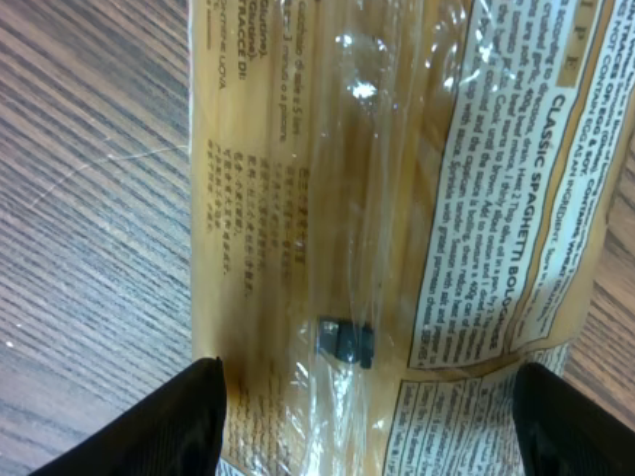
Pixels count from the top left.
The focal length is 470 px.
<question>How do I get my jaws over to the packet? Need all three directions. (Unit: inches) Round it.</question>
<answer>right by 0, up by 2 and forward by 0</answer>
